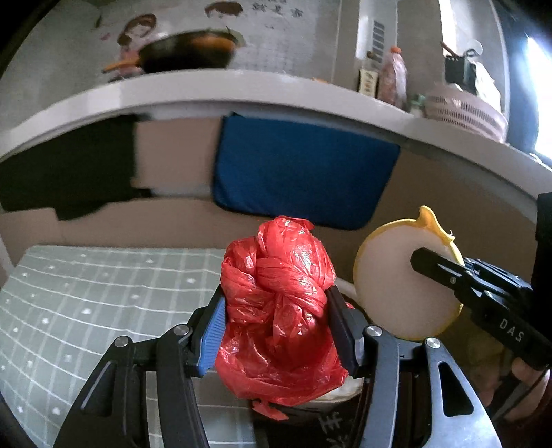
Q: So how far away from us is the knotted red plastic bag near (276, 310) in this picture (cm)? No need to be exact. Spell it out.
A: ten centimetres
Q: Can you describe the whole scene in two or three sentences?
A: Black gripper jaws hold a bunched red plastic bag in front of a tiled surface. On the right, another black gripper is by a round, pale object with a yellow rim. Behind them, a curved white ledge holds a dark pan and other household items, with a blue cloth and a dark cloth hanging below it.
Q: Estimate the camera's range to the blue cloth near (300, 172). [cm] No need to be exact. Spell it out.
A: thirty-eight centimetres
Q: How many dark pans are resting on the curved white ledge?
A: One pan
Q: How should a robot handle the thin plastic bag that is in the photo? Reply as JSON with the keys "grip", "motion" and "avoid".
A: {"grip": "hold the gathered plastic firmly but without pinching sharply", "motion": "move slowly and keep it steady", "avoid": "snagging or tearing the thin plastic on edges"}
